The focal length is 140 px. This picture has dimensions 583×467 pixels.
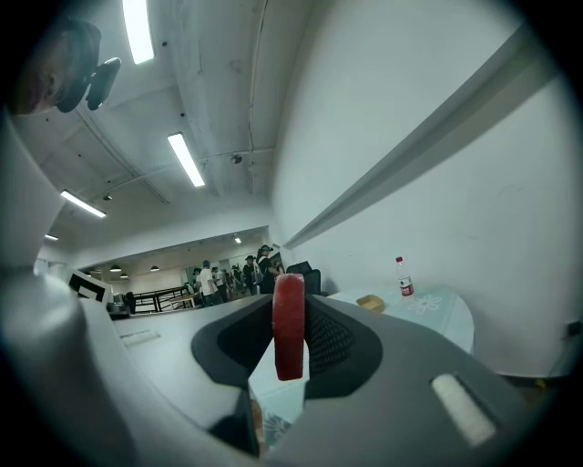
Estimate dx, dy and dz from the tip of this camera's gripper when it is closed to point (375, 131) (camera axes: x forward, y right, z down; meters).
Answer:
(0.489, 0.473, -0.597)

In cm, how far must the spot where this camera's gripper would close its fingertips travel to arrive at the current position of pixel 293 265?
181.3

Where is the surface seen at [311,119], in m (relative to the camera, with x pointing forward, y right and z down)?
(1.097, 0.195, -1.047)

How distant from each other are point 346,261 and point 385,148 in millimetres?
1106

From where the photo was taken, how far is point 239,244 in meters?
5.457

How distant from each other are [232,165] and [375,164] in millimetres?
2776

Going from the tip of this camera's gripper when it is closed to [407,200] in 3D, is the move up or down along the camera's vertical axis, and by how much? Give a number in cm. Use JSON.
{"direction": "up", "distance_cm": 23.3}

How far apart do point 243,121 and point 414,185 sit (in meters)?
2.398

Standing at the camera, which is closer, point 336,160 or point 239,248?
point 336,160

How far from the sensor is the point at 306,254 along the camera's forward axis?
2.420m

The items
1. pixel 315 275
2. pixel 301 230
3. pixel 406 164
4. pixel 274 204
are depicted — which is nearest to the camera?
pixel 406 164

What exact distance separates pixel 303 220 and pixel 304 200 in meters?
0.276

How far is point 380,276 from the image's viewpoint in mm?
979

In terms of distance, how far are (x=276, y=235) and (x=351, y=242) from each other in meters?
2.534

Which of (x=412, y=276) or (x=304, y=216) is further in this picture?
(x=304, y=216)

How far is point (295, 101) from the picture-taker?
124.5 cm

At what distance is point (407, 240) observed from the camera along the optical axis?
2.357 feet

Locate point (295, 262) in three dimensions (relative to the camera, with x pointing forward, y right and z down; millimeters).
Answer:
(3171, 97, 749)

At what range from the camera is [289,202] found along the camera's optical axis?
86.62 inches

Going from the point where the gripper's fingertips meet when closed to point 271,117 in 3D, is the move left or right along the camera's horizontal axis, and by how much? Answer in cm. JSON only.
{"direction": "left", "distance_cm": 28.2}

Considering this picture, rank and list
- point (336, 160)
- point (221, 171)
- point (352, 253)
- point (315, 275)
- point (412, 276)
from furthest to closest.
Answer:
point (221, 171)
point (315, 275)
point (352, 253)
point (336, 160)
point (412, 276)

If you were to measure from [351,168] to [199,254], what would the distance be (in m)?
6.018

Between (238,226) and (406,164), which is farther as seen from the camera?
(238,226)

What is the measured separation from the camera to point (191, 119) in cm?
132.5

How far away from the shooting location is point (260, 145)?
216.8 centimetres

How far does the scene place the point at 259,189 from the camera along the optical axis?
3571mm

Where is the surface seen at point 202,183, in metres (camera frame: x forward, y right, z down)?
(2.242, -1.656, -0.867)
